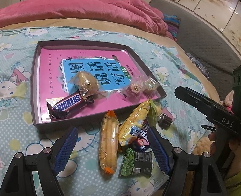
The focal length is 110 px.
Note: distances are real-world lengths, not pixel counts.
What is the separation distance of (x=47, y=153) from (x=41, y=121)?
104 mm

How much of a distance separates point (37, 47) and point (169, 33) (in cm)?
169.1

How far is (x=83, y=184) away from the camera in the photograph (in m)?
0.119

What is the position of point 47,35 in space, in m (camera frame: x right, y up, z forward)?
(-0.249, 0.221, 0.274)

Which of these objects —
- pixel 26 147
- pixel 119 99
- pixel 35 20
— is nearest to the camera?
pixel 26 147

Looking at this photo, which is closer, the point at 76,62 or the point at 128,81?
the point at 76,62

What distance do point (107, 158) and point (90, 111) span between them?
9.2 cm

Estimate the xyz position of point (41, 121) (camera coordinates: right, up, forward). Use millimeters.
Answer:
(-126, -39, 140)

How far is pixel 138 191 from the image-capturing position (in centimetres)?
15.2

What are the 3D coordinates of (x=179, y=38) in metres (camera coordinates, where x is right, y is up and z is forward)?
(0.909, 0.902, 1.320)

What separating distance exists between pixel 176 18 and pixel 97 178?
196.3cm

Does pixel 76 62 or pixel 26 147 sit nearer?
pixel 26 147

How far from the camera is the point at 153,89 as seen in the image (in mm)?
275

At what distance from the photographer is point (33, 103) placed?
131 millimetres

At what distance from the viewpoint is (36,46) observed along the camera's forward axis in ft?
0.614

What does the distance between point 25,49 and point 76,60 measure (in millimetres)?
166

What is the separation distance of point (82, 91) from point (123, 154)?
131 mm

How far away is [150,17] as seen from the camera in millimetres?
834

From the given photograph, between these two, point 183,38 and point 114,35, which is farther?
point 183,38

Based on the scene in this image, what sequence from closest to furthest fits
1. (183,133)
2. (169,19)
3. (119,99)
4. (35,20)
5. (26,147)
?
(26,147) → (119,99) → (183,133) → (35,20) → (169,19)

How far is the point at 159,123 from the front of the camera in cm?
25.7

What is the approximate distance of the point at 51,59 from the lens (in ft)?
0.725

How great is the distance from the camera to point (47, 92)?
17.3 centimetres
